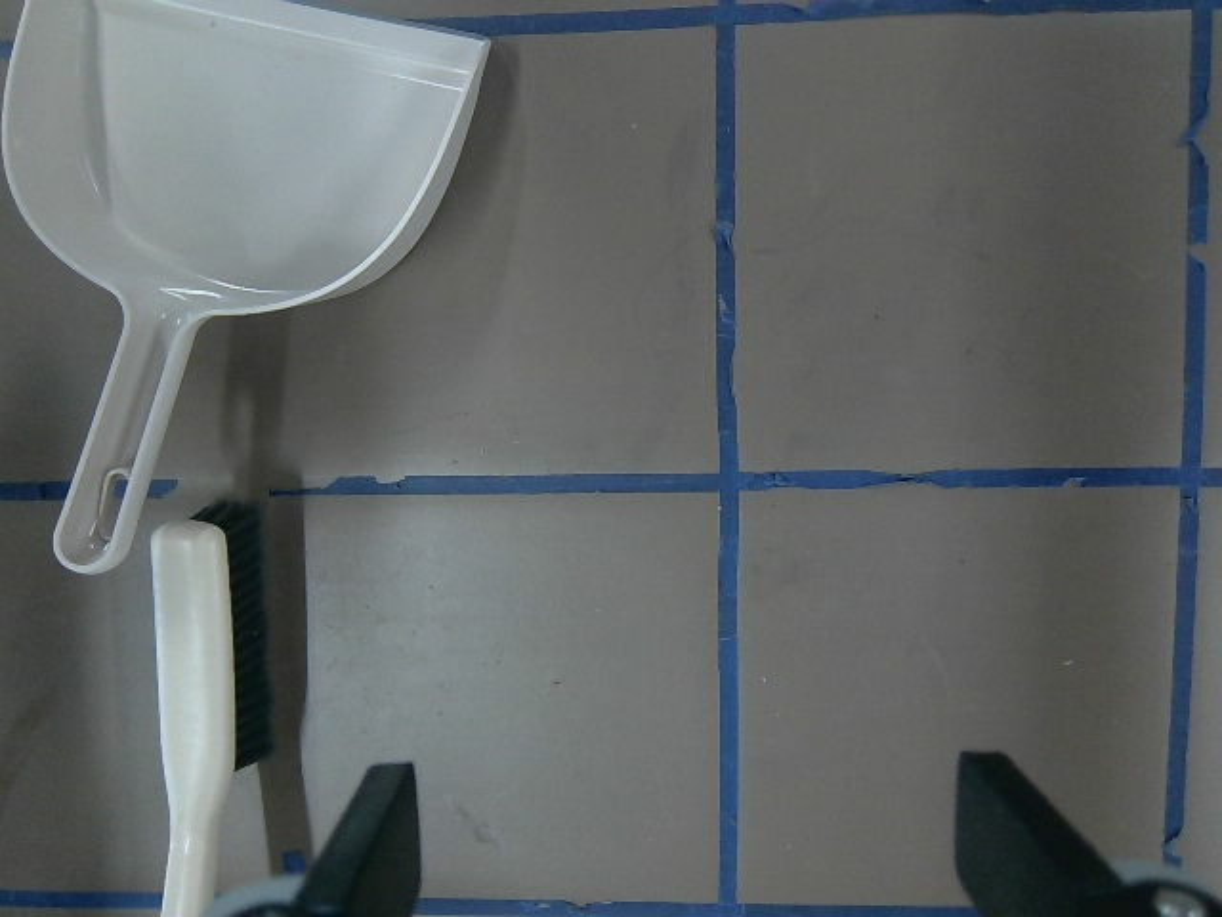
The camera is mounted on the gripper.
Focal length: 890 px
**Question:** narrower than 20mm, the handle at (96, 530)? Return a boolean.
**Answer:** false

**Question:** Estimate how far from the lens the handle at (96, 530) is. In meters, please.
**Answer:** 0.41m

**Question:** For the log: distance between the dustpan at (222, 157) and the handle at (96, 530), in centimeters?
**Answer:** 20cm

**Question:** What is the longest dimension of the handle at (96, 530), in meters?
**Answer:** 0.12m

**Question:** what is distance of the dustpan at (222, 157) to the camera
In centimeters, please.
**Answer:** 47cm

